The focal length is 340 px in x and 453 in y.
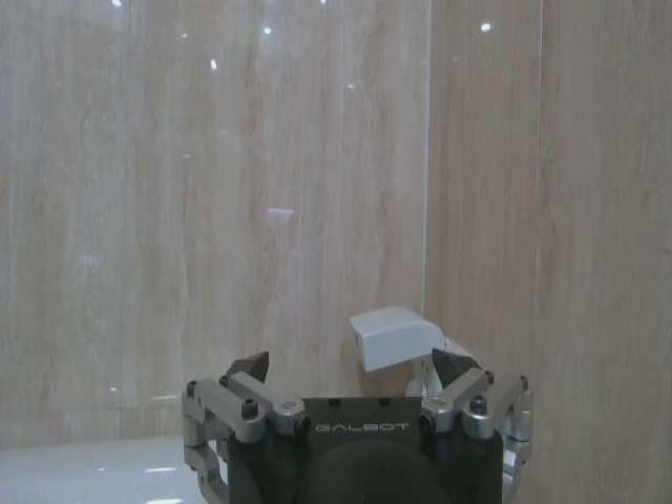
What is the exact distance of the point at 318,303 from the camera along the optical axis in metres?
0.53

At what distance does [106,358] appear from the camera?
1.555ft

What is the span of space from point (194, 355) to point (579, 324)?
472 millimetres

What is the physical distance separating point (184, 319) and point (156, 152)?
18.8 cm

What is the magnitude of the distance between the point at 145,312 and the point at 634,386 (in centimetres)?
55.2

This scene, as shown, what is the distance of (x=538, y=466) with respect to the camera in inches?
13.20

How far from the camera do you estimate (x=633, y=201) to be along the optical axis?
253mm

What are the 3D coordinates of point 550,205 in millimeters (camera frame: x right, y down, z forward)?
(206, -38, 328)

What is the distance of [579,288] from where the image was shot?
11.62 inches

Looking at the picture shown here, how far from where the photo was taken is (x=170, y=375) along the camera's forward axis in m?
0.49

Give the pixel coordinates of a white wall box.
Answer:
(394,336)

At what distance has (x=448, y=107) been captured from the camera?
20.47 inches

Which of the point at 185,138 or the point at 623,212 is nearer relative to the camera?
the point at 623,212

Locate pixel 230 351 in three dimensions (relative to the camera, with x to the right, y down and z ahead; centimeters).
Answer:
(-16.2, 10.5, 50.6)

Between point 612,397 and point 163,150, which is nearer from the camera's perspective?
point 612,397

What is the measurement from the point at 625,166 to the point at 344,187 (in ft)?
1.18

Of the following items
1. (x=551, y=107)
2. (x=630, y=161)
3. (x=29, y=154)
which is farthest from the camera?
(x=29, y=154)

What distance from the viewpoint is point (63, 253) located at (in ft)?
1.54
